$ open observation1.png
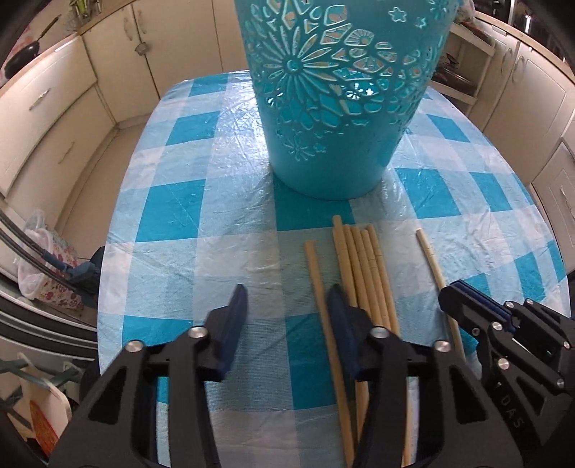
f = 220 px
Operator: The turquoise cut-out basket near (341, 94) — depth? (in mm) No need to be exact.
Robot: 81 mm
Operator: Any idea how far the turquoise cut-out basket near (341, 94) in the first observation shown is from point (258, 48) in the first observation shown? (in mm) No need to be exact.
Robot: 46 mm
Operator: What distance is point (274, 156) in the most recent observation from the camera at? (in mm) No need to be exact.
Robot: 151 mm
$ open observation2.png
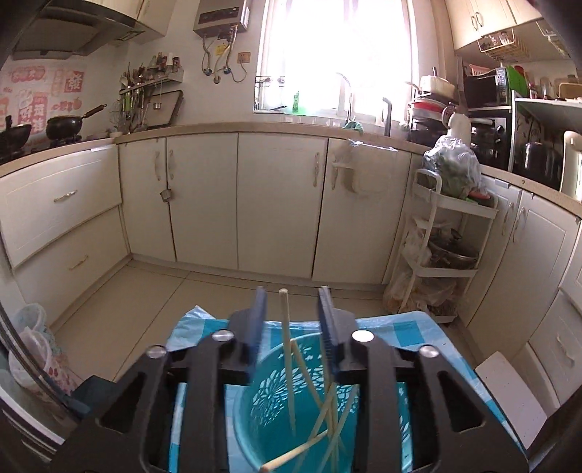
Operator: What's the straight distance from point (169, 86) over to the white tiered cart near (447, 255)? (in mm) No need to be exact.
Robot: 1910 mm
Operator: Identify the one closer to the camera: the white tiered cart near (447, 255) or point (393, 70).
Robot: the white tiered cart near (447, 255)
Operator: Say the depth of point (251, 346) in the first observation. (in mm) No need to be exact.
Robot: 111 mm
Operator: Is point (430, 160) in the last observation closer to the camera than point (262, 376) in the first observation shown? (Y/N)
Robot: N
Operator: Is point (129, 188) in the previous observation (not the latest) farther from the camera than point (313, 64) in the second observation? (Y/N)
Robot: N
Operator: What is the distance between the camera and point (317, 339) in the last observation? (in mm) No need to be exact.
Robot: 163 mm
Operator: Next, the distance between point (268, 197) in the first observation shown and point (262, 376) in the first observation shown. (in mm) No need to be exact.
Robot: 120 mm
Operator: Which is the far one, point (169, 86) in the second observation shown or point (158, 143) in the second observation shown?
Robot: point (169, 86) in the second observation shown
